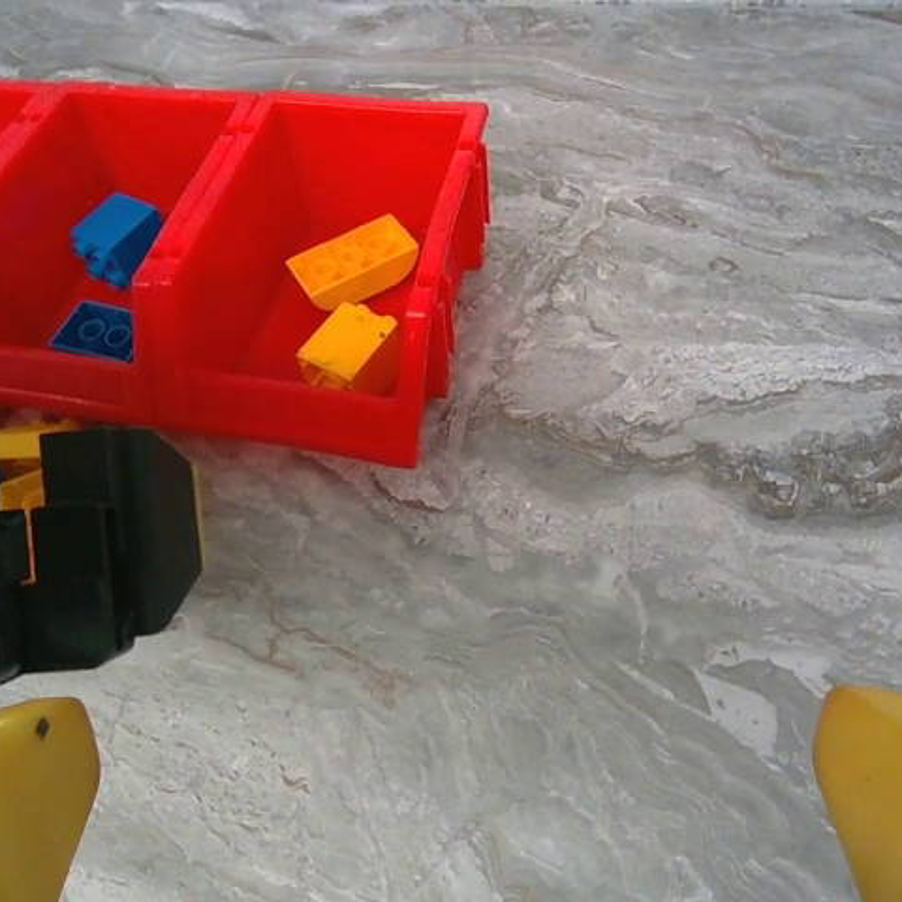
If a robot that mixes up left and right were told to grab the one on the right in this view, which of the yellow lego near (359, 264) or the blue brick near (113, 239) would it grab?
=> the blue brick
Interpolating halfway from the blue brick near (113, 239) toward the yellow lego near (359, 264), is the new point to the right or left of where you started?
=> right
